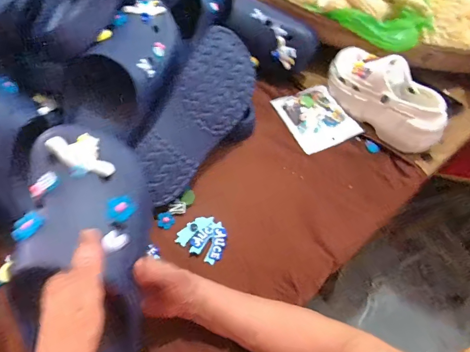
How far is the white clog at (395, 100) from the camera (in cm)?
65.6
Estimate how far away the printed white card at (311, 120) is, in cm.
68.8
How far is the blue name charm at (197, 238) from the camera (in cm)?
53.0
